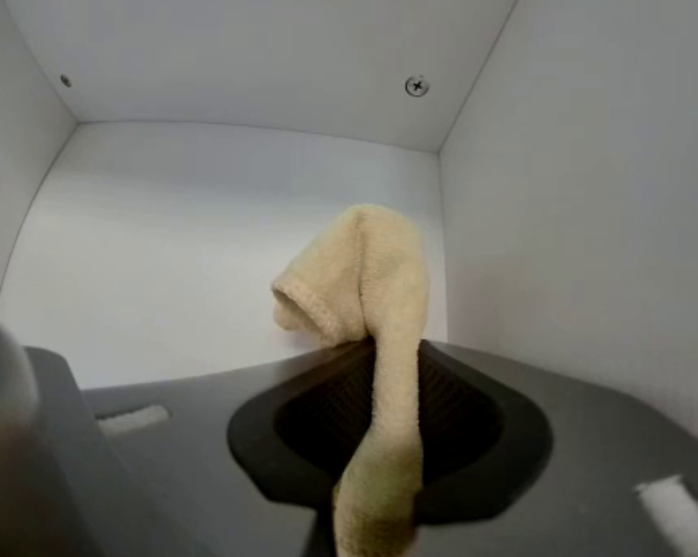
Query: For my depth test, please say which of point x=626, y=301 and the cloth located at x=354, y=268 is the farther object. Tell me briefly.
Result: It's the cloth located at x=354, y=268.
Query: From this vantage point, how far off is point x=419, y=176? In meters, please. Tell me briefly.
Result: Roughly 0.157 m from the viewpoint.
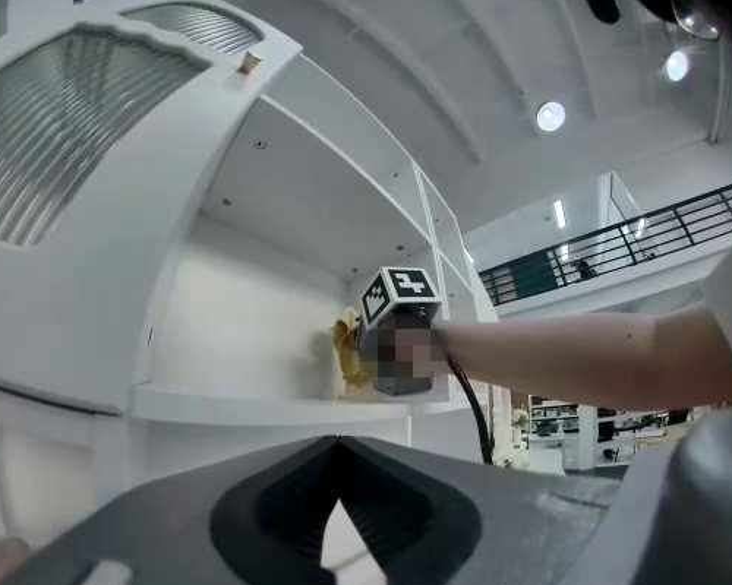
Query: For my depth test, please say which of point x=461, y=214 and the cloth located at x=346, y=353 is the farther object. Tell me briefly.
Result: It's point x=461, y=214.
Query: From this vantage point, how far off is point x=366, y=416? In meters, please. Tell me briefly.
Result: Roughly 0.175 m from the viewpoint.
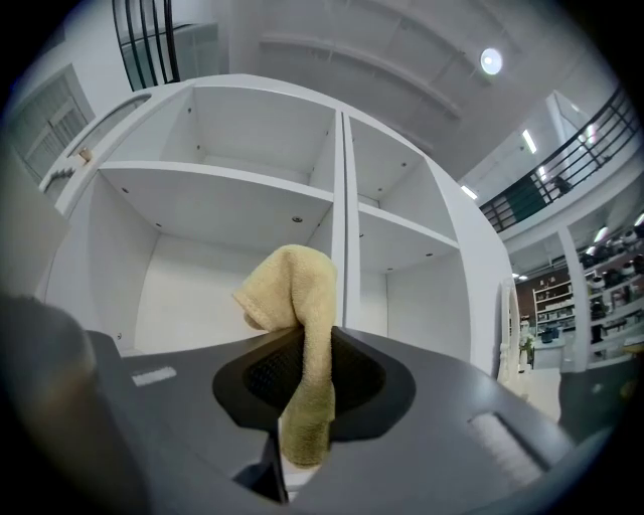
Query: For my depth test, please say which of the cloth located at x=303, y=303 and point x=186, y=302 is the farther object. Tell me briefly.
Result: It's point x=186, y=302.
Query: From this vantage point, how far off is point x=429, y=132? In meters, please. Tell me briefly.
Result: Roughly 2.139 m from the viewpoint.
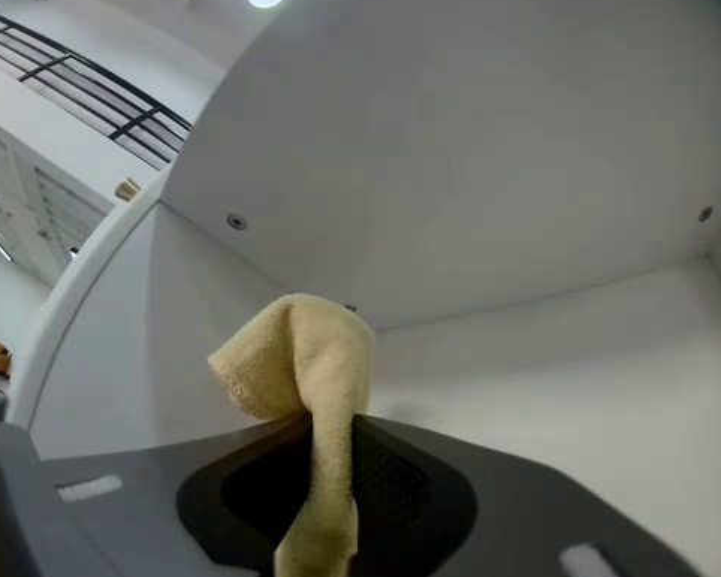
Query: For my depth test, please say which of the yellow cloth located at x=305, y=380 and point x=380, y=411 is the farther object. Tell me briefly.
Result: It's point x=380, y=411.
Query: From this vantage point, how far off is point x=271, y=171? In meters, please. Tell me briefly.
Result: Roughly 0.108 m from the viewpoint.
